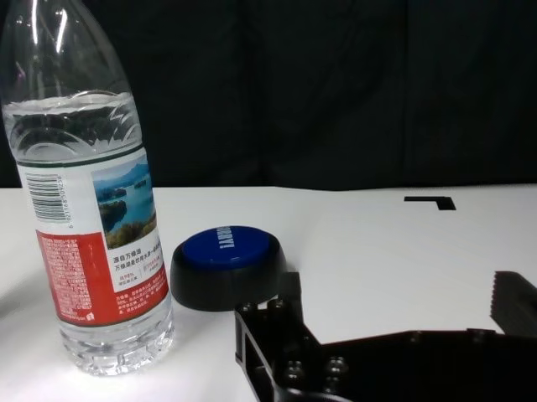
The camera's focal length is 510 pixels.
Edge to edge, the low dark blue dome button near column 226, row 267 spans 8.1 cm.
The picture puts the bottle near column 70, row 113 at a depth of 23.5 cm.
